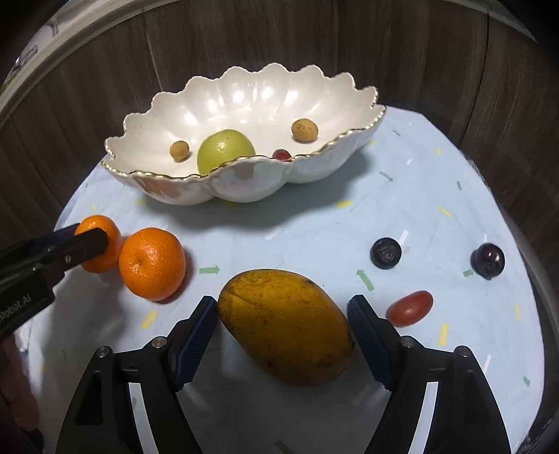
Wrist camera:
Find the real distance, not the image one, between the yellow-orange oval mango at (287, 325) and the point at (119, 362). (Unit: centimeters) Leave out the unit.
7.3
Find the real distance, not the image one, between the point at (251, 341) and the pale blue patterned cloth at (314, 217). (Unit: centimeters) Leave out the unit.
10.2
Find the real distance, not the image one, between the point at (249, 119) and the point at (394, 354). (Unit: centimeters) Leave out the unit.
29.6
Find the real distance, not the image one, between the point at (319, 271) and the point at (392, 176). (Unit: centimeters) Leave out the unit.
12.5
How far from the camera would you say the pale blue patterned cloth at (314, 217) is? (Unit: centimeters) Leave out the unit.
15.9
Please tell me the depth of the point at (319, 271) as seen from the camera. (Unit: centimeters) Leave out the unit.
13.3
please estimate depth for the yellow-orange oval mango at (287, 325)
(Unit: centimeters) Leave out the unit.
8.5
